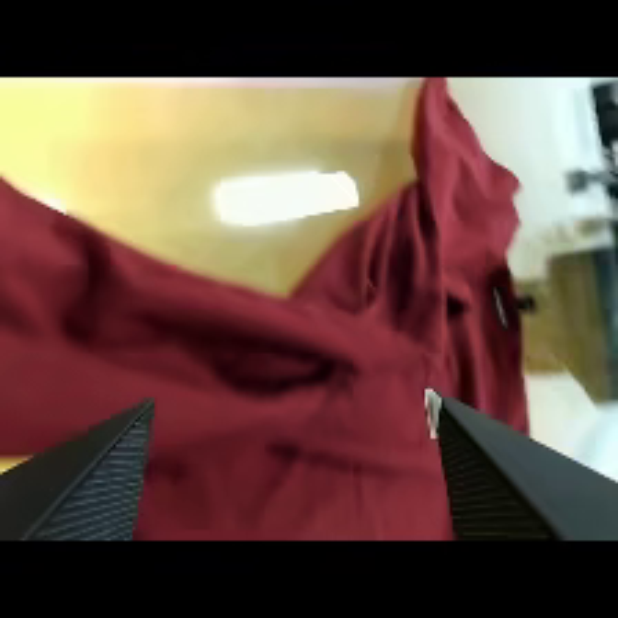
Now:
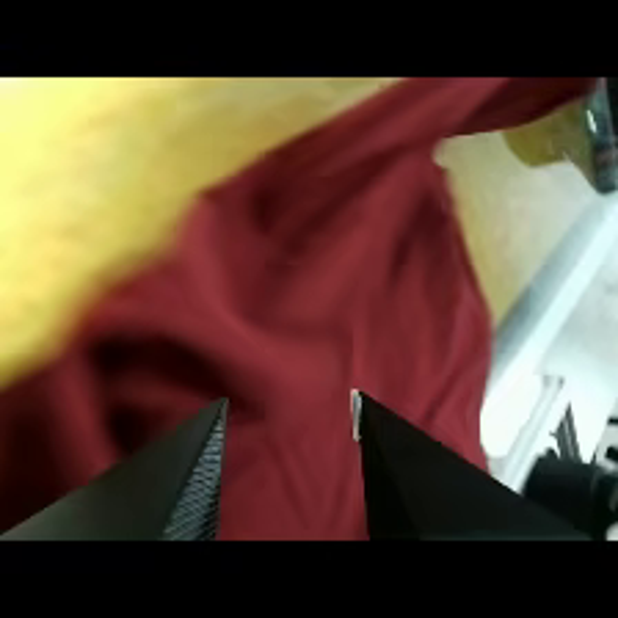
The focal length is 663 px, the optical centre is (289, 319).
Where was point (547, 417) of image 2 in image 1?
out of view
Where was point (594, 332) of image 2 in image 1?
out of view
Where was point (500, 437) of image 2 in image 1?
out of view
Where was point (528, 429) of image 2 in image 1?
out of view
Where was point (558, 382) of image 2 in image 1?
out of view
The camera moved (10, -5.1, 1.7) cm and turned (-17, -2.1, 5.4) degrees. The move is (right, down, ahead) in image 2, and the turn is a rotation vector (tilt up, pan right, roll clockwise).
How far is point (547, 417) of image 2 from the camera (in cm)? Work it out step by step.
In image 1: out of view, so can't triangulate
Depth by eye ≈ 84.0 cm
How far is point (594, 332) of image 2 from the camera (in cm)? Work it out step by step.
In image 1: out of view, so can't triangulate
Depth by eye ≈ 103.3 cm
